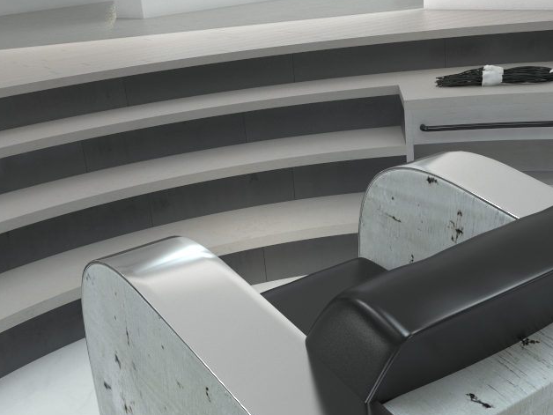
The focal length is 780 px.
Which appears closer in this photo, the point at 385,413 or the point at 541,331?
the point at 385,413

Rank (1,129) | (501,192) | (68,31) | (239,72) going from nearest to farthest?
(501,192) < (1,129) < (239,72) < (68,31)

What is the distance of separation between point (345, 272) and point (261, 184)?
4.57ft

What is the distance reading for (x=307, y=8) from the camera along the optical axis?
5.68m

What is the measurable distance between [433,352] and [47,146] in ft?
7.72

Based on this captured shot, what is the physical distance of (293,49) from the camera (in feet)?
11.8

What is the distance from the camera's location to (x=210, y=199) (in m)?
2.98

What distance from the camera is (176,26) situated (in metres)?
5.34

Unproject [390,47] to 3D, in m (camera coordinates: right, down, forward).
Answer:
(0.52, -0.73, 3.58)

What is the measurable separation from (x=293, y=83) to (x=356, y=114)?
0.42 meters

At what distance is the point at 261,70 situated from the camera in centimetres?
359

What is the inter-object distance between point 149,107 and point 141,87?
12 cm

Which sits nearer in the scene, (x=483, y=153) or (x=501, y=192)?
(x=501, y=192)

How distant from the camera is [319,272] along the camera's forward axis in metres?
1.67

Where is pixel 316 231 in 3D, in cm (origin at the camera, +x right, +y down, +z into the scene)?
(14, 8, 275)

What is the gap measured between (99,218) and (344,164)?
960mm

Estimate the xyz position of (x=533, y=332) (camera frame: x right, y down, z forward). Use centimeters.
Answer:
(36, 18, 112)

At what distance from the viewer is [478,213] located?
1.46 metres

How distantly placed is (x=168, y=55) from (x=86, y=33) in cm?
230

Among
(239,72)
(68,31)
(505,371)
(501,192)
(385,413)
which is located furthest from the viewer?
(68,31)

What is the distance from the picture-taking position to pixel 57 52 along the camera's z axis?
14.6 ft

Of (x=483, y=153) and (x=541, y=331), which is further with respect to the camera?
(x=483, y=153)

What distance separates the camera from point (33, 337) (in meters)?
2.34
